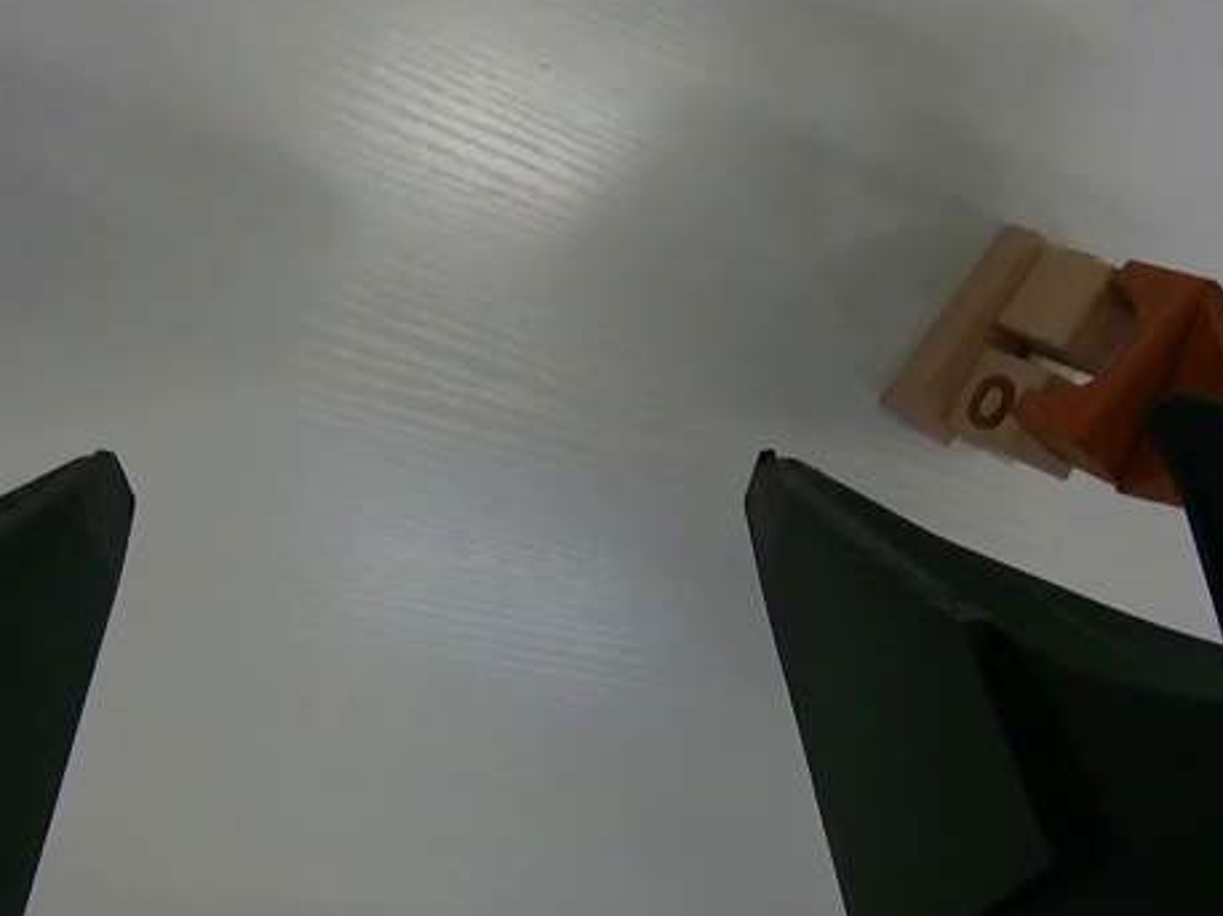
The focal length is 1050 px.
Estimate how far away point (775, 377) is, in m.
0.344
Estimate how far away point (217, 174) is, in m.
0.277
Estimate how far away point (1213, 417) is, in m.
0.251
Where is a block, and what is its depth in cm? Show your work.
Position in the image: (925, 391)
Opposite edges: (914, 422), (1011, 229)
Size in the image = sqrt((1011 - 914)**2 + (422 - 229)**2) = 216 px
Physical size ~ 7.3 cm
Depth = focal length * physical size / size in the image = 1050 * 7.3 / 216 = 35.5 cm
